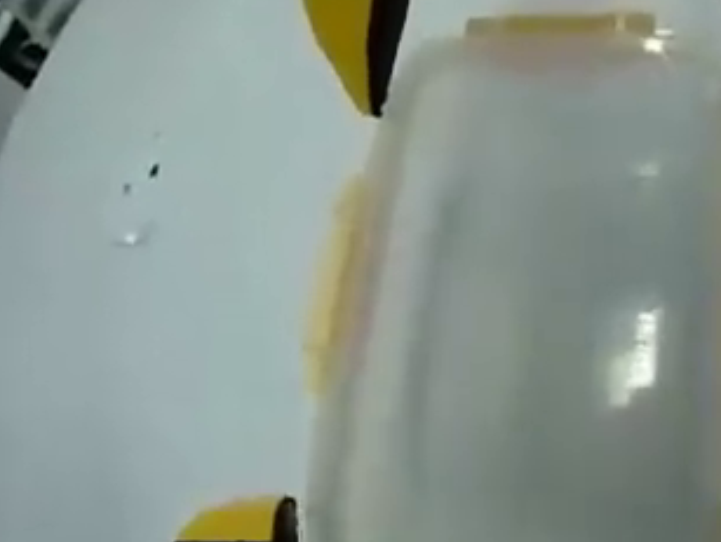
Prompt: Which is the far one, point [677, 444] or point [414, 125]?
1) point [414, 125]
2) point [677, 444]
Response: 1) point [414, 125]

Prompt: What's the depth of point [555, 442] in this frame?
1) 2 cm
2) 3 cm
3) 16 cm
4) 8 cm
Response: 3) 16 cm

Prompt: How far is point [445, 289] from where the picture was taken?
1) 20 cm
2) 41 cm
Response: 1) 20 cm

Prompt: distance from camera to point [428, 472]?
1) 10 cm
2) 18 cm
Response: 2) 18 cm

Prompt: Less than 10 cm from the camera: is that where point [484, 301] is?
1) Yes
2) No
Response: 2) No

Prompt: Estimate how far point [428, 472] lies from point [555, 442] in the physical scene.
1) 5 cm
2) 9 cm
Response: 1) 5 cm

